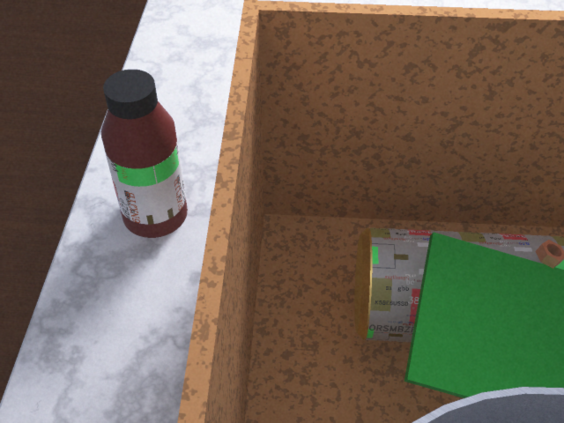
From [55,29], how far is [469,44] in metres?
1.674

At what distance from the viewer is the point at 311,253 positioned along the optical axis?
0.490m

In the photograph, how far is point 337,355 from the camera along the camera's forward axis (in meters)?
0.440

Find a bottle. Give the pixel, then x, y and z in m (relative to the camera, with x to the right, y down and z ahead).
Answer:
(143,155), at (-0.084, -0.034, 0.442)

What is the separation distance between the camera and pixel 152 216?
0.485 meters

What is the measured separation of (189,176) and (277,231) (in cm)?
8.4

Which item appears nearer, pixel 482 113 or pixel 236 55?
pixel 236 55

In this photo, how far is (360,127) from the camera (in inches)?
17.48

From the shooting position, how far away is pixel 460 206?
494 mm

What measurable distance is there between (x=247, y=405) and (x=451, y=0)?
44.4 centimetres

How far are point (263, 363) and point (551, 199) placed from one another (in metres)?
0.218

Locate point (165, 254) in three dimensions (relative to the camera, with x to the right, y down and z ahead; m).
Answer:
(-0.079, 0.029, 0.493)

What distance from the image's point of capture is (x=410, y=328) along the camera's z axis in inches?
16.08

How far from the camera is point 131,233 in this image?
50.5 centimetres

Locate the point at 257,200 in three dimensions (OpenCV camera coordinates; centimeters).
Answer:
(-1.5, -0.7, 44.1)

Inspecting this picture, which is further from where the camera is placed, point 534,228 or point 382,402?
point 534,228

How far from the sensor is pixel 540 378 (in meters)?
0.369
